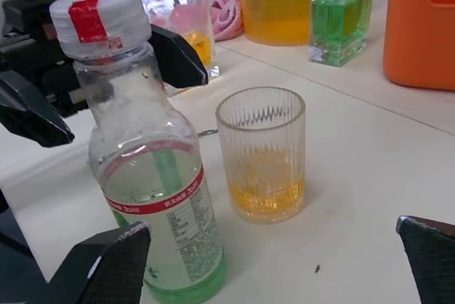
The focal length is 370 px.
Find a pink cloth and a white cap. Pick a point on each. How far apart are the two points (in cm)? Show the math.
Pink cloth: at (225, 11), depth ≈ 63.7 cm
White cap: at (101, 21), depth ≈ 14.4 cm
Offset across the image ≈ 26.6 cm
Depth offset = 63.7 - 14.4 = 49.3 cm
Straight-line distance = sqrt(offset across the image^2 + depth offset^2) = sqrt(26.6^2 + 49.3^2) = 56.0 cm
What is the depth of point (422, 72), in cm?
43.2
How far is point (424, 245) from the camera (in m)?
0.091
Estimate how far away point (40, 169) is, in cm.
40.2
